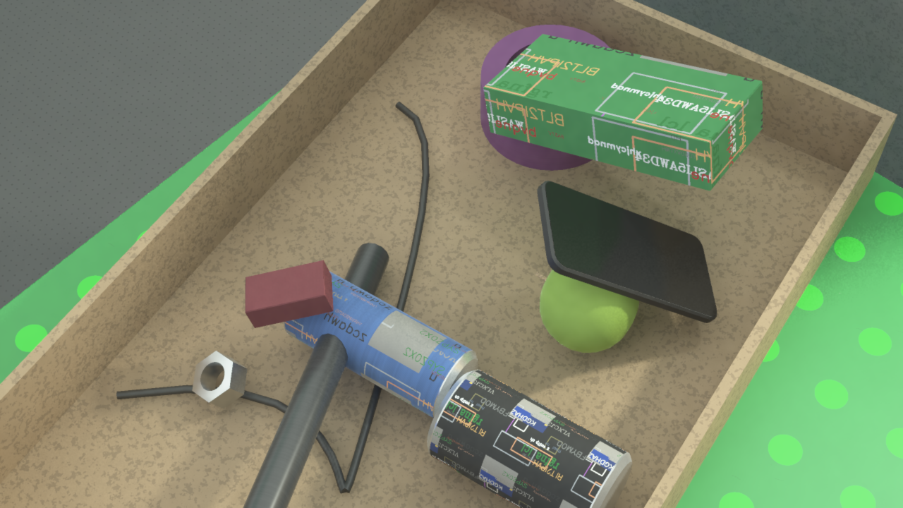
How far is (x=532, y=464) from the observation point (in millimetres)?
836

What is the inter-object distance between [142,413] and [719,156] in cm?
43.6

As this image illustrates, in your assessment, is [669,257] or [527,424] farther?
[669,257]

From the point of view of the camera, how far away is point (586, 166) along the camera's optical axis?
1050 mm

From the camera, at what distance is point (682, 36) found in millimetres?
1039

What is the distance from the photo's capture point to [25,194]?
6.842ft

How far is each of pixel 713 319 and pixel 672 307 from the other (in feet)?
0.130

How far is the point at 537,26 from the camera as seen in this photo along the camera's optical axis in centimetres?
107.1

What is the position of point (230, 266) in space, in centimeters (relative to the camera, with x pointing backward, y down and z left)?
(-100.0, 0.9, 16.6)

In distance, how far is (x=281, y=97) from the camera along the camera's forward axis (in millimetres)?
999

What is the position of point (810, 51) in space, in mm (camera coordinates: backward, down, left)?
(-1370, -208, -370)

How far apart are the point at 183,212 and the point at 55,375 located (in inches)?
5.66

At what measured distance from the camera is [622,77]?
3.143 feet

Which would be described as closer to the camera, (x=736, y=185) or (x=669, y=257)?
(x=669, y=257)

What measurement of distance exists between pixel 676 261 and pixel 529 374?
0.431ft

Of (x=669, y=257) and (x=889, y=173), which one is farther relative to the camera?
(x=889, y=173)

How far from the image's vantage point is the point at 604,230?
0.912 metres
